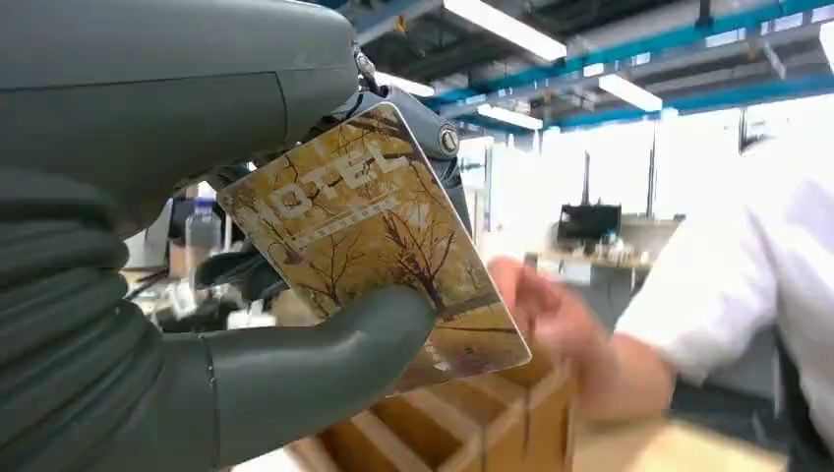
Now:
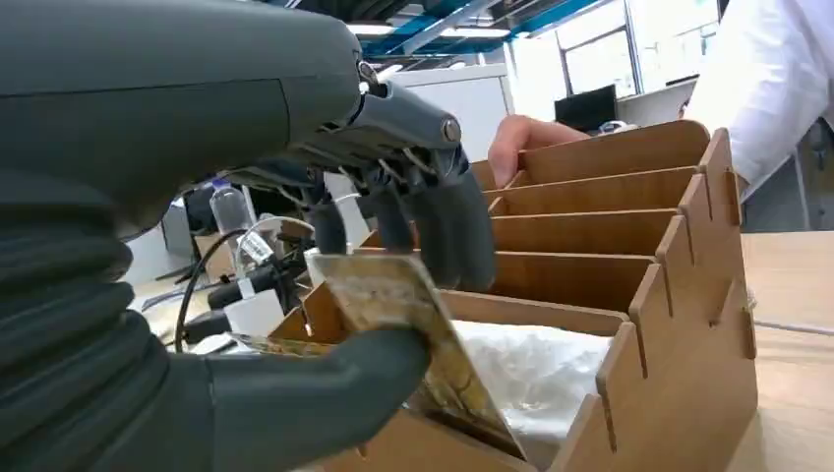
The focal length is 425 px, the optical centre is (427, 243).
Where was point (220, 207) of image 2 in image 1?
[193, 229]
